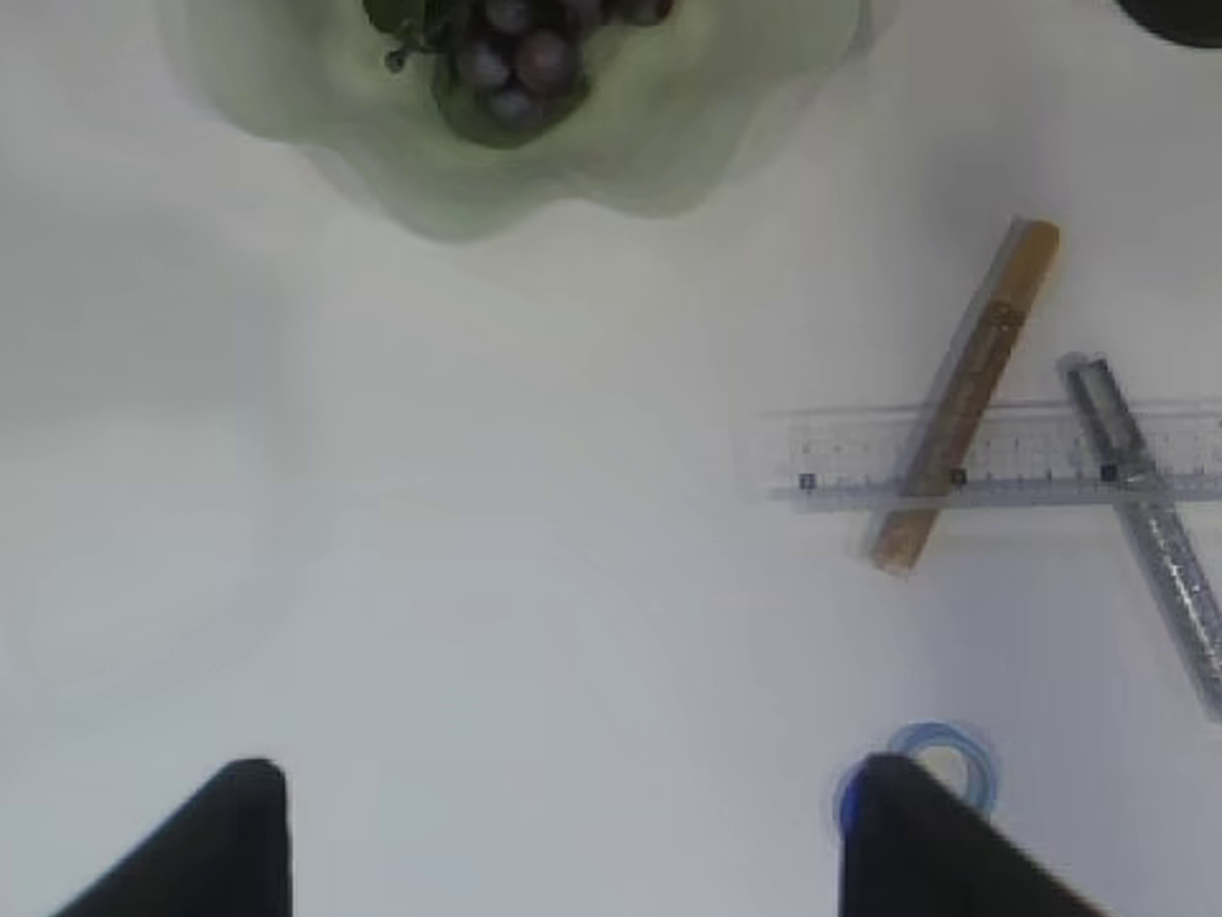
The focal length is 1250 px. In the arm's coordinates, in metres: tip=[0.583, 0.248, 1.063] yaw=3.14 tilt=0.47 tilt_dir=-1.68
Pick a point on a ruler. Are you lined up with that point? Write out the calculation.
Ruler: at (1027, 447)
Going straight down, the gripper lands at: (506, 700)
Error right in the image ≈ 0.176 m
Error up in the image ≈ 0.086 m
Image right, in the arm's axes = (cos(yaw), sin(yaw)) = (cos(3.14), sin(3.14)) = (-1.000, 0.002)
Image up, in the arm's axes = (-sin(yaw), cos(yaw)) = (-0.002, -1.000)
Move = error right × image right + error up × image up = 0.176 × (-1.000, 0.002) + 0.086 × (-0.002, -1.000) = (-0.176, -0.086) m
Goal = tip + move = (0.583, 0.248) + (-0.176, -0.086) = (0.407, 0.162) m
Distance to move = √((-0.176)² + (-0.086)²) = 0.196 m
Lined up (within 0.02 m)? 0.196 ≥ 0.02, so no
